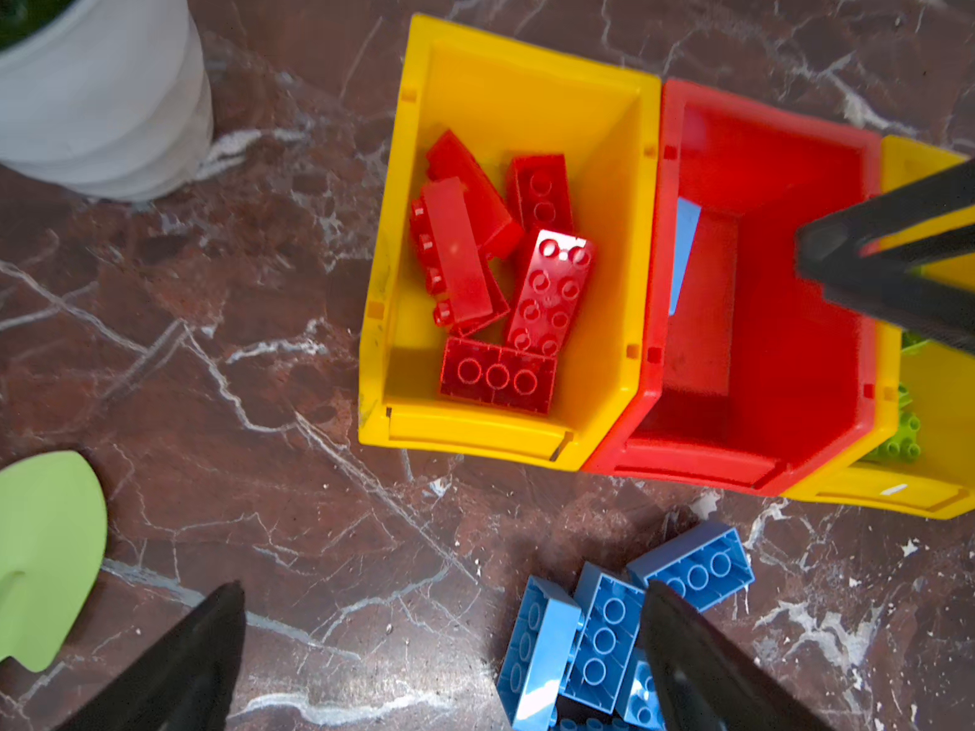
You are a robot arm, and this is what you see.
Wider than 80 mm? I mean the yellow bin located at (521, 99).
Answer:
yes
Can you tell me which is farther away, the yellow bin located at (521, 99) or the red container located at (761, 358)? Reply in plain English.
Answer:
Of the yellow bin located at (521, 99) and the red container located at (761, 358), the one sitting further away is the red container.
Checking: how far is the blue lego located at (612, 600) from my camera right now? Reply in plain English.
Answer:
From where the picture was taken, the blue lego located at (612, 600) is about 234 mm away.
